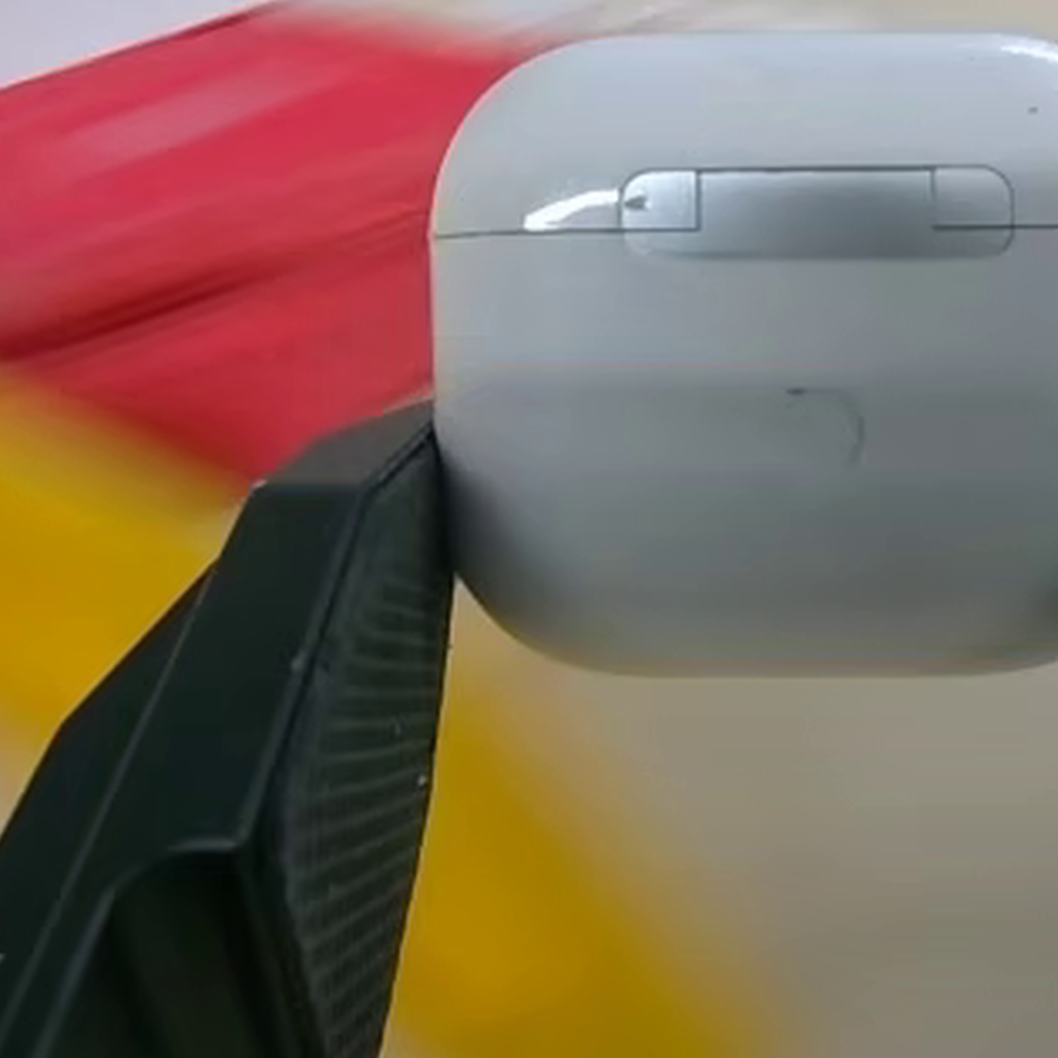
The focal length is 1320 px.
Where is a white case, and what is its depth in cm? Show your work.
Position in the image: (807, 347)
Endpoints: (811, 35), (811, 676)
Span in the image = 676 - 35 = 641 px
True span ~ 4.3 cm
Depth = focal length * true span / span in the image = 1320 * 4.3 / 641 = 8.9 cm
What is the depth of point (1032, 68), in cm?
8.5
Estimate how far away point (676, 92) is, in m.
0.09
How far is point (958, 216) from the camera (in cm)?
8.0
